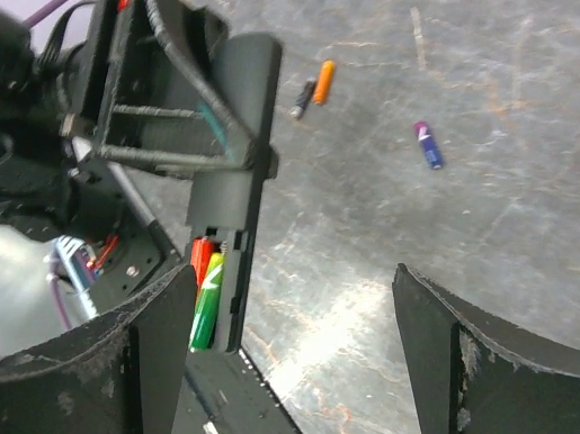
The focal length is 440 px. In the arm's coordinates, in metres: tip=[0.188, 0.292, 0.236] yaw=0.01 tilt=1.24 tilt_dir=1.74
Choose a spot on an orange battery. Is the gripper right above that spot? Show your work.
Orange battery: pixel (320, 96)
Spot straight below the gripper: (414, 326)
Gap right in the picture ≈ -0.069 m
Gap up in the picture ≈ 0.219 m
Picture right, in the arm's axes = (cos(yaw), sin(yaw)) = (cos(0.01), sin(0.01)) = (1.000, 0.010)
Picture up, in the arm's axes = (-sin(yaw), cos(yaw)) = (-0.010, 1.000)
Move = gap right × picture right + gap up × picture up = -0.069 × (1.000, 0.010) + 0.219 × (-0.010, 1.000) = (-0.071, 0.218) m
Goal = tip + move = (0.188, 0.292) + (-0.071, 0.218) = (0.117, 0.510) m
Distance to move = √((-0.071)² + 0.218²) = 0.229 m
Lined up (within 0.02 m)? 0.229 ≥ 0.02, so no
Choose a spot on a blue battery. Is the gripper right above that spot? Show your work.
Blue battery: pixel (422, 133)
Spot straight below the gripper: (414, 326)
Gap right in the picture ≈ 0.023 m
Gap up in the picture ≈ 0.157 m
Picture right, in the arm's axes = (cos(yaw), sin(yaw)) = (cos(0.01), sin(0.01)) = (1.000, 0.010)
Picture up, in the arm's axes = (-sin(yaw), cos(yaw)) = (-0.010, 1.000)
Move = gap right × picture right + gap up × picture up = 0.023 × (1.000, 0.010) + 0.157 × (-0.010, 1.000) = (0.021, 0.157) m
Goal = tip + move = (0.188, 0.292) + (0.021, 0.157) = (0.209, 0.449) m
Distance to move = √(0.021² + 0.157²) = 0.158 m
Lined up (within 0.02 m)? 0.158 ≥ 0.02, so no
